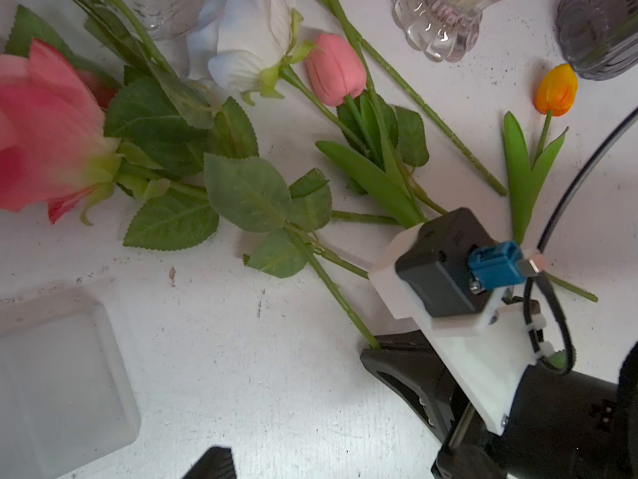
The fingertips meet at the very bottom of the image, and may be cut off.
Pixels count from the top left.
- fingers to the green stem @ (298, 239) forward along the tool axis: 6.0 in
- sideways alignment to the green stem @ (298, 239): 1.1 in to the left
